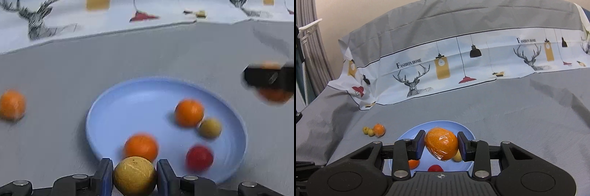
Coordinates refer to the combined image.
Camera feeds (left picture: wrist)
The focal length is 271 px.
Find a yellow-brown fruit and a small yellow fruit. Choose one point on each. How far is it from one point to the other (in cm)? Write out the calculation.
Yellow-brown fruit: pixel (134, 177), depth: about 13.5 cm
Small yellow fruit: pixel (210, 128), depth: about 33.0 cm
Offset in the image plane: about 9.3 cm
Depth offset = 33.0 - 13.5 = 19.5 cm
Distance = sqrt(offset in the image plane^2 + depth offset^2) = sqrt(9.3^2 + 19.5^2) = 21.6 cm
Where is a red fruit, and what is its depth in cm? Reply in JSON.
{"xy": [199, 157], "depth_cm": 28.8}
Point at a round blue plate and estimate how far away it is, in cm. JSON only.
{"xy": [128, 104], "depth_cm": 37.9}
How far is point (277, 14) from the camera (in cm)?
81.0
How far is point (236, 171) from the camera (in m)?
0.298
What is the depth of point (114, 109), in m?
0.367
